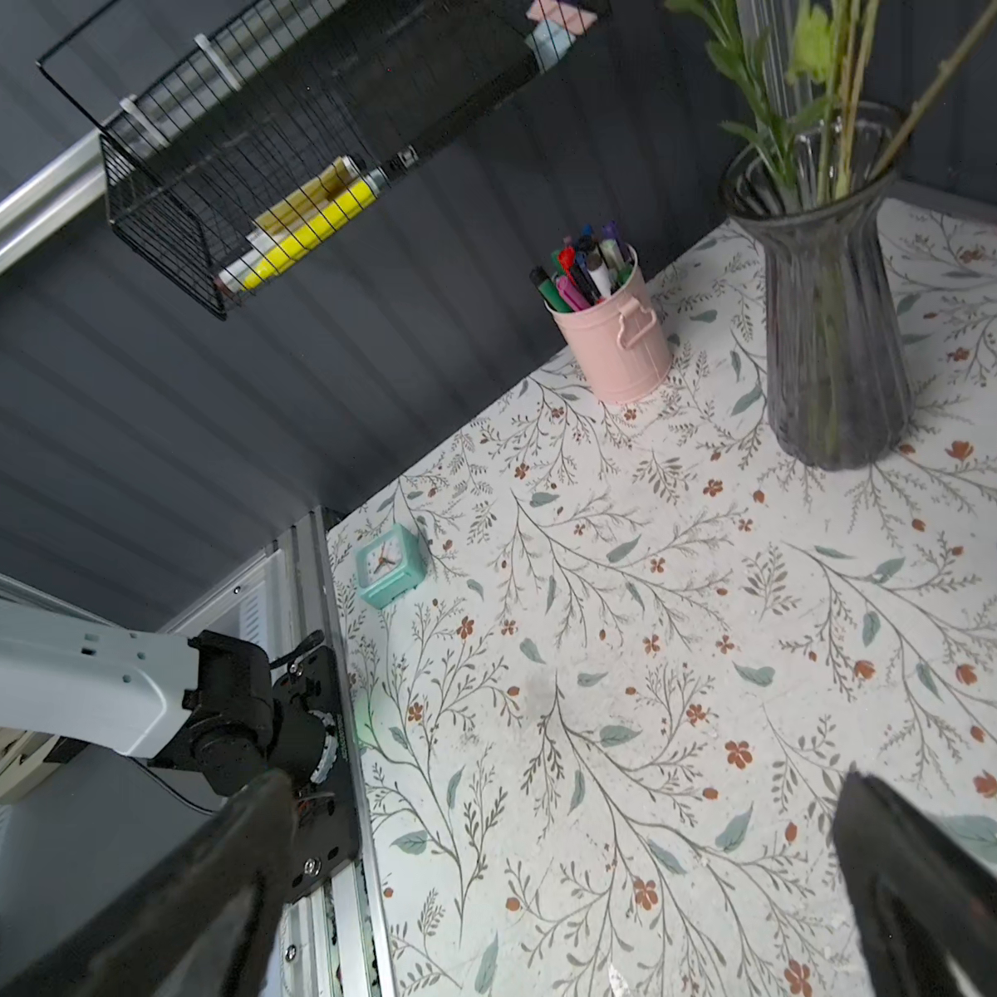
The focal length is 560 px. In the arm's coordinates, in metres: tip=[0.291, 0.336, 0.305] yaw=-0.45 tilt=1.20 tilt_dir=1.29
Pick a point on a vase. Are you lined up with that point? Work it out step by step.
Vase: pixel (838, 389)
Spot straight below the gripper: (792, 938)
Error right in the image ~ 0.104 m
Error up in the image ~ 0.269 m
Image right, in the arm's axes = (cos(yaw), sin(yaw)) = (cos(-0.45), sin(-0.45)) = (0.900, -0.435)
Image up, in the arm's axes = (-sin(yaw), cos(yaw)) = (0.435, 0.900)
Move = error right * image right + error up * image up = 0.104 * (0.900, -0.435) + 0.269 * (0.435, 0.900) = (0.211, 0.197) m
Target = tip + move = (0.291, 0.336) + (0.211, 0.197) = (0.502, 0.533) m
Distance to move = sqrt(0.211**2 + 0.197**2) = 0.289 m
Lined up (within 0.02 m)? 0.289 >= 0.02, so no
